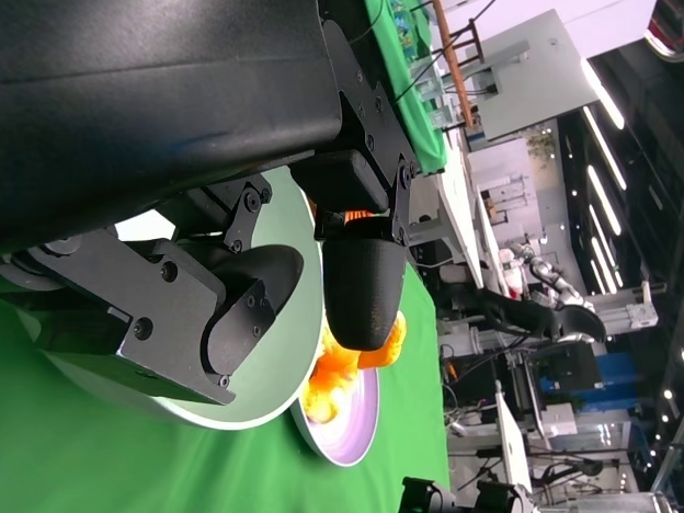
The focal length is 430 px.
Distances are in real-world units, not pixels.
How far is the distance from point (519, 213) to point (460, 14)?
3.644m

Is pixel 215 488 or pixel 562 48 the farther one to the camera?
pixel 562 48

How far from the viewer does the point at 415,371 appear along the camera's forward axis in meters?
0.773

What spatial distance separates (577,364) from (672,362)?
7.956ft

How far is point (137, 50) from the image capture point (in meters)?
0.067

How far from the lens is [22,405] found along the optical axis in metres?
0.210

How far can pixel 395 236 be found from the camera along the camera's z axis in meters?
0.156

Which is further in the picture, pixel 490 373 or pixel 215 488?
pixel 490 373

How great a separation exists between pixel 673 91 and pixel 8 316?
549.7cm

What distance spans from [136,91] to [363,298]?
10.3cm

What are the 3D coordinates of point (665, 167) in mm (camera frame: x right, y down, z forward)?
(3575, -986, 4594)

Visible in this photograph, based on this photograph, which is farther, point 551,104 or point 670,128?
point 670,128

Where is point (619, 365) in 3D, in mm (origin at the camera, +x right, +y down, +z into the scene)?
(3428, 1347, 5156)

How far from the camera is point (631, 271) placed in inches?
200.28

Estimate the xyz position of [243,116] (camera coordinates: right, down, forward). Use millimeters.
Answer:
(-19, -27, 84)

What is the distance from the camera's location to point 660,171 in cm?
468.2

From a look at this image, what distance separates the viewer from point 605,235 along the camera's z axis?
16.831 ft

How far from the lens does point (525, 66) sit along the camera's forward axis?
1.387 meters

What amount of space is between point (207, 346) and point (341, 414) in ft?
1.300

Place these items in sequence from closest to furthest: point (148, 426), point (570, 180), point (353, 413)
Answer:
point (148, 426) < point (353, 413) < point (570, 180)

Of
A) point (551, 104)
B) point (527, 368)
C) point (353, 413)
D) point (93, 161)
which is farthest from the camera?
point (527, 368)

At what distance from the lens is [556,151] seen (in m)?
4.915

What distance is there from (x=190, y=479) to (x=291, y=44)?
0.951 feet
